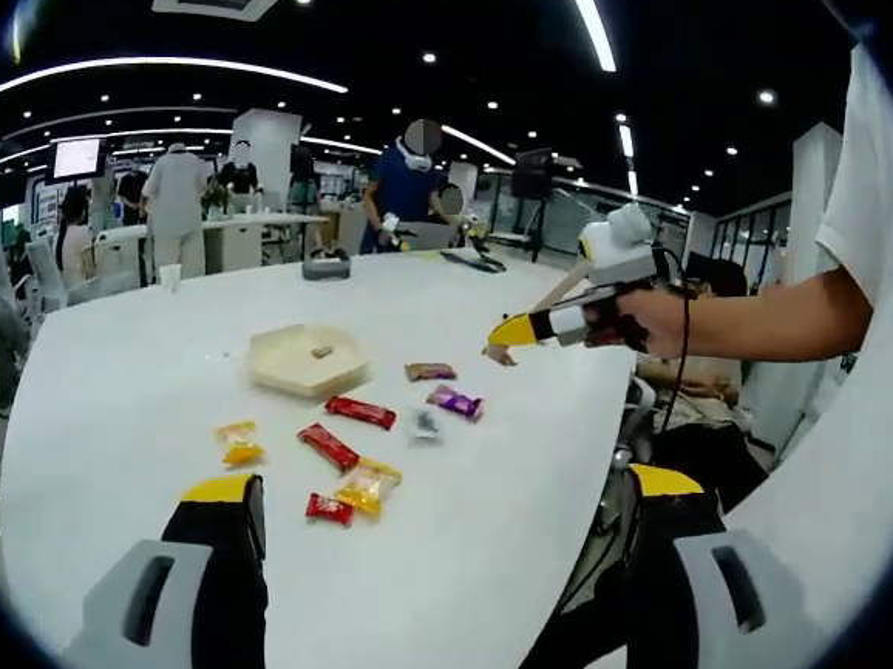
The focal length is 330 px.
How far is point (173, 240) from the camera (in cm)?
166.4
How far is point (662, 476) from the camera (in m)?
0.083
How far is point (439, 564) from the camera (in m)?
0.237
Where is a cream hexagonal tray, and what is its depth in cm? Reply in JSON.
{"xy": [285, 363], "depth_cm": 50.5}
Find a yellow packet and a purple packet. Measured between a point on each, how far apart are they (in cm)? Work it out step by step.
Yellow packet: pixel (371, 482), depth ≈ 30.0 cm
Purple packet: pixel (444, 397), depth ≈ 47.9 cm
Difference across the image ≈ 9.2 cm
Depth difference = 47.9 - 30.0 = 17.9 cm
Total distance = √(difference across the image² + depth difference²) = √(9.2² + 17.9²) = 20.1 cm
